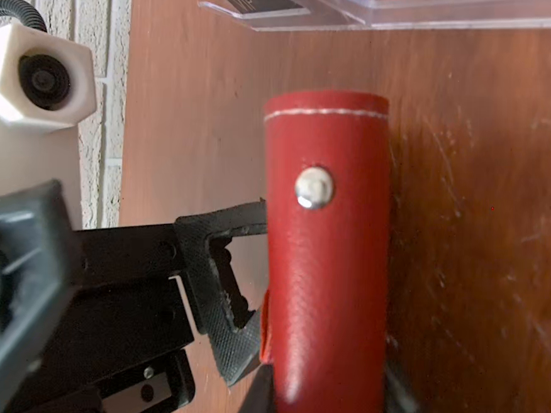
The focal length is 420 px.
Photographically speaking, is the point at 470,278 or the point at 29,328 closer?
the point at 29,328

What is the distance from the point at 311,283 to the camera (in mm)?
72

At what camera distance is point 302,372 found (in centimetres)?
7.5

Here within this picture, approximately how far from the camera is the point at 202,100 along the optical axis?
295 mm

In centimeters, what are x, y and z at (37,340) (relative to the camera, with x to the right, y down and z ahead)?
(-3.6, 1.9, 7.5)

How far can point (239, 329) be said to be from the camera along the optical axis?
176 millimetres

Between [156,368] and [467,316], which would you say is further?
[156,368]

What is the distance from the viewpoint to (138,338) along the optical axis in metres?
0.17

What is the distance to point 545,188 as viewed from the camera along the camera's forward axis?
0.281 ft

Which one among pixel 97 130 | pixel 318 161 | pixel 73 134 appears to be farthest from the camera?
pixel 97 130

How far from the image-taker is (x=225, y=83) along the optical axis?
254mm

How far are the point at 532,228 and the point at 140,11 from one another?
0.51 m

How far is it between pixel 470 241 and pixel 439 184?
1.6cm

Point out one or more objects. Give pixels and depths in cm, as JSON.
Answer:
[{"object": "holder", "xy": [324, 234], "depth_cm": 7.1}]

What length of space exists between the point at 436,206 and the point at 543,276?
32mm

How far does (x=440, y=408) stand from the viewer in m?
0.12

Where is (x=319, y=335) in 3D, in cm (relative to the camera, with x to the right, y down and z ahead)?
(0.8, 1.9, 7.3)

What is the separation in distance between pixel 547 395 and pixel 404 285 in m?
0.04
